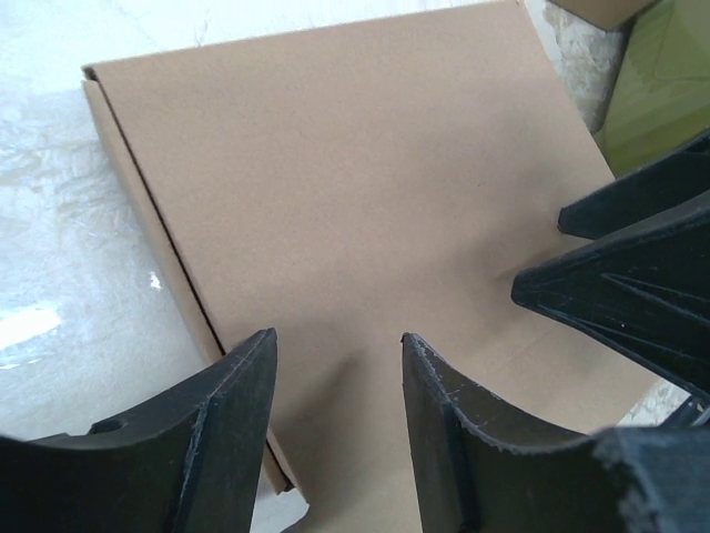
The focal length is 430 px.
* **the cardboard near <338, 333> distance from the point at <222, 310> (inches):** 2
* **the point at <224, 297> camera range (inches):** 6
* **farther of the cardboard near <338, 333> and the point at <155, 305>:** point at <155, 305>
* **the point at <460, 433> depth estimate (inches):** 3
* **spatial distance the point at <224, 297> to the point at <232, 44> (inches):** 4
* **distance camera to the point at <448, 132> (inches):** 9
* **estimated depth of the point at <232, 44> (inches):** 7
* **depth of the point at <222, 310> (inches):** 6
